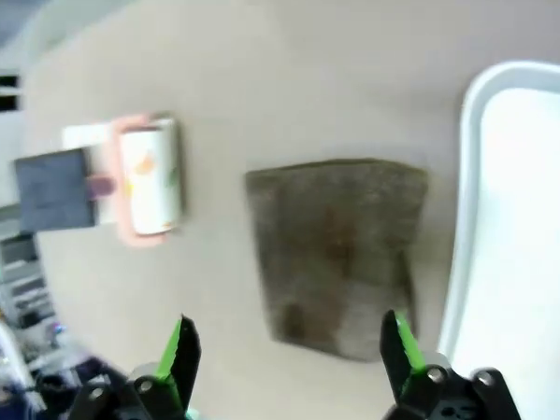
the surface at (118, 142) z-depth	12in
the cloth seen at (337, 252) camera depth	11in
